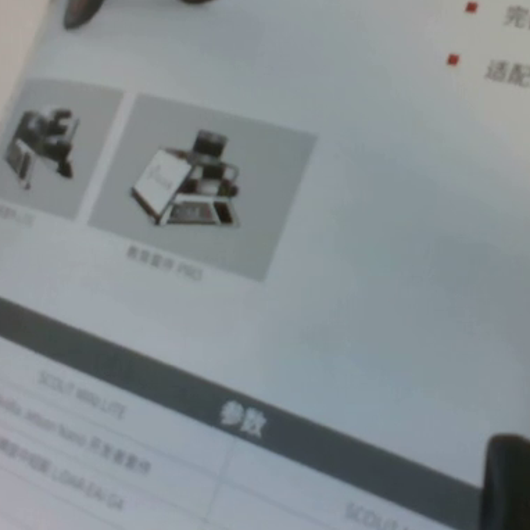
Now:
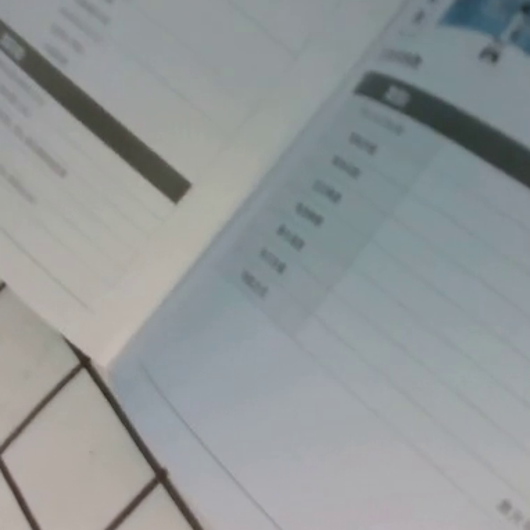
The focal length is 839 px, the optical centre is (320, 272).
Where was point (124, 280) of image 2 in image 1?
out of view
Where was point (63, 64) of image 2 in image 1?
out of view
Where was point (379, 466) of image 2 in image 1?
out of view
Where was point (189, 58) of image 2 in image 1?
out of view
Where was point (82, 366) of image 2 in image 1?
out of view
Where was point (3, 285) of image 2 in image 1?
out of view
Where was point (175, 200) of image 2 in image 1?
out of view
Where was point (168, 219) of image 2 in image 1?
out of view
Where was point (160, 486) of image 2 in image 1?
out of view
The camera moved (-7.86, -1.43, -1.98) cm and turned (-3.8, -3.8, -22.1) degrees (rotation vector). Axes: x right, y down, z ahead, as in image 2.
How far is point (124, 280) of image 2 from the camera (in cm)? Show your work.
Match in image 1: out of view, so can't triangulate
Depth by eye ≈ 26.4 cm
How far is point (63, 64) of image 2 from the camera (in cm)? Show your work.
Match in image 1: out of view, so can't triangulate
Depth by eye ≈ 29.2 cm
